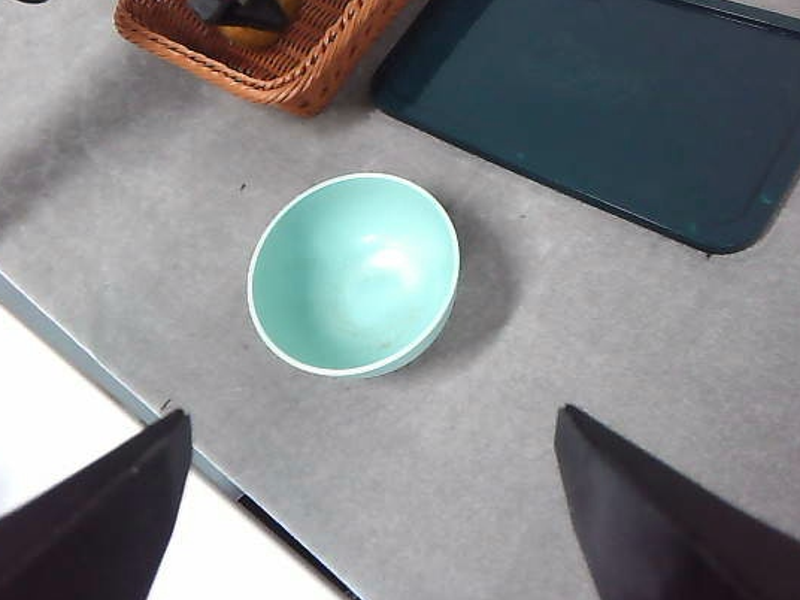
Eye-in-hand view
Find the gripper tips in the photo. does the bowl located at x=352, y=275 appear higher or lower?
higher
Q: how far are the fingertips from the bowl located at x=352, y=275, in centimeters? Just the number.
29.7
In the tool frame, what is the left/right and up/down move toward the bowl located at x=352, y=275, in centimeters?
1.3 to the left, 8.3 down
